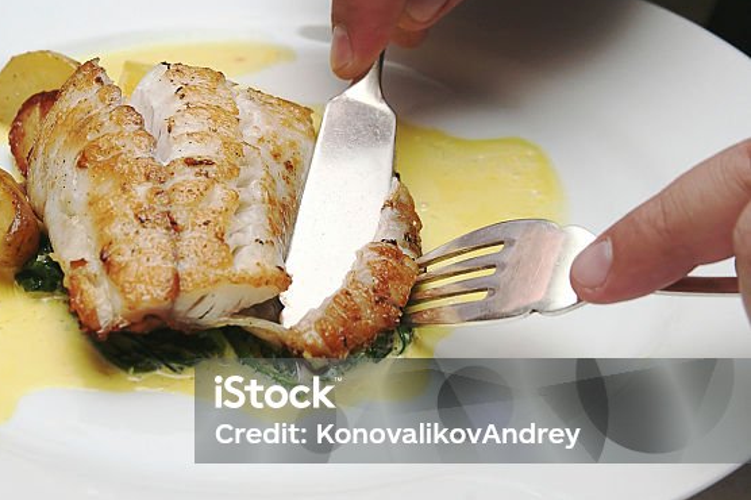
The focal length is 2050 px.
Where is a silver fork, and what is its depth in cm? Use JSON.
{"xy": [516, 275], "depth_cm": 60.4}
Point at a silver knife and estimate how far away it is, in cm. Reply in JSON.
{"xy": [342, 193], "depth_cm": 66.9}
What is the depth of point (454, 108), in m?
0.75
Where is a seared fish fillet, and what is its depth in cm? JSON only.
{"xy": [199, 212], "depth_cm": 62.7}
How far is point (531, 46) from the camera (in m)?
0.77
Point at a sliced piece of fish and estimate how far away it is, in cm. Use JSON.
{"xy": [358, 291], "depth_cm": 61.5}
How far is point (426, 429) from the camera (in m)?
0.59
